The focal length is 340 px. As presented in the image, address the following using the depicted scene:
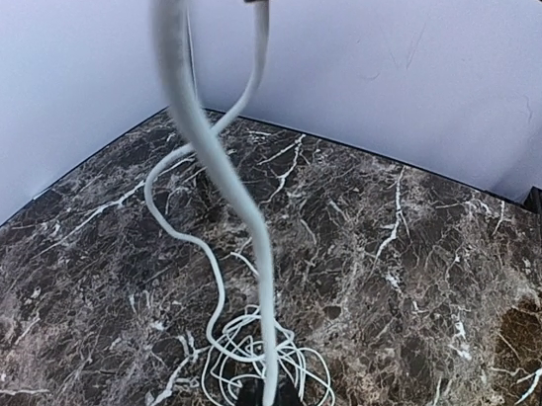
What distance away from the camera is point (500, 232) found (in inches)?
15.23

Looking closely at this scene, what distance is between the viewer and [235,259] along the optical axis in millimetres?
364

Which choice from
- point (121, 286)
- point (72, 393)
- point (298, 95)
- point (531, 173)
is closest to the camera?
point (72, 393)

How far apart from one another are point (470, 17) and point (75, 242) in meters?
0.622

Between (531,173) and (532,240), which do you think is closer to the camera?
(532,240)

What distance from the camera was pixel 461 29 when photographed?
39.8 centimetres

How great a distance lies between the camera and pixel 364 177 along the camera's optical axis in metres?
0.474

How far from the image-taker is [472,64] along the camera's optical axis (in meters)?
0.421

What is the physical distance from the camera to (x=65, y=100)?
1.570 feet

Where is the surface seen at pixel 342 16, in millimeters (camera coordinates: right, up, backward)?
(116, 299, -479)

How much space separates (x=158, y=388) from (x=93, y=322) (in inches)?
4.04

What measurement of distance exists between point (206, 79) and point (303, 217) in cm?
44.0

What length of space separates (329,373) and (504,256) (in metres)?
0.274

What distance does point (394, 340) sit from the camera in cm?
28.7

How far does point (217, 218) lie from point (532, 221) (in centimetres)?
45.5

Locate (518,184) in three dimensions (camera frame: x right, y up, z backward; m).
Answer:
(0.428, 0.035, -0.479)

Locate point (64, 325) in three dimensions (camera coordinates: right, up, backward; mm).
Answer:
(-214, -126, -292)

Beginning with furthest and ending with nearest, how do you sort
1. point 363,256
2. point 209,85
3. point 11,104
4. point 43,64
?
point 209,85 > point 43,64 > point 11,104 > point 363,256

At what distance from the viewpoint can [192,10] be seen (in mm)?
602

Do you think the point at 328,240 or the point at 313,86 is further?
the point at 313,86

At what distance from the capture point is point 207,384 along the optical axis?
0.845 feet

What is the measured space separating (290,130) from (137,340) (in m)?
0.414

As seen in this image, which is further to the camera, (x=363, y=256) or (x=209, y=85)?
(x=209, y=85)
